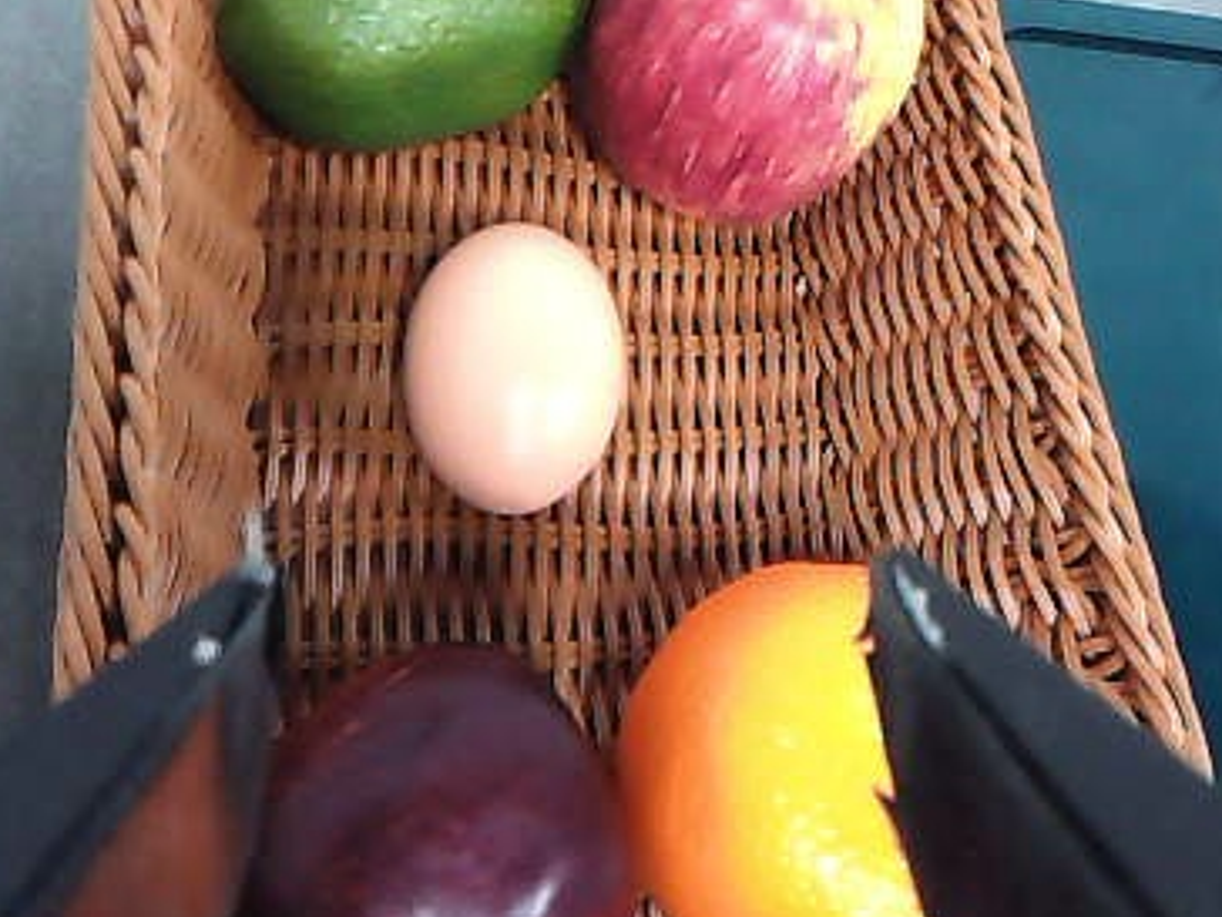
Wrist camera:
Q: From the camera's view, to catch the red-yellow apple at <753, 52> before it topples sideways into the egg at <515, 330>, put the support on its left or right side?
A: Left
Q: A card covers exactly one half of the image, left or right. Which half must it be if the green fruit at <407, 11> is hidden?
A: Left
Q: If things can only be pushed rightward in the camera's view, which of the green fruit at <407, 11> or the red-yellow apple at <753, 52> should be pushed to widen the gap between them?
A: The red-yellow apple
